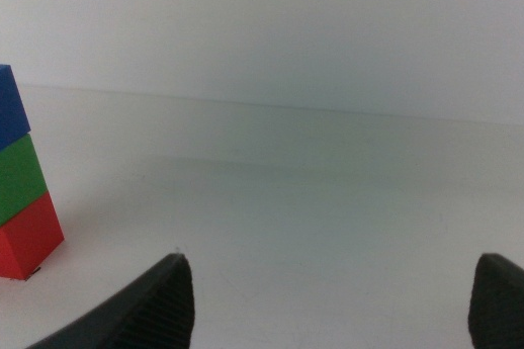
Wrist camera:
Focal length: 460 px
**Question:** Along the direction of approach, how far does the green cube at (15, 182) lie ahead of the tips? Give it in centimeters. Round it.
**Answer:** 20 centimeters along the approach axis.

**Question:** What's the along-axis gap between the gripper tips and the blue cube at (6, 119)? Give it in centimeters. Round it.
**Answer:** Roughly 20 centimeters.

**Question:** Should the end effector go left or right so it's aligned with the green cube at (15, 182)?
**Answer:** It's left for the green cube at (15, 182).

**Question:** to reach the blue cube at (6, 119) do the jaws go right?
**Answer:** No

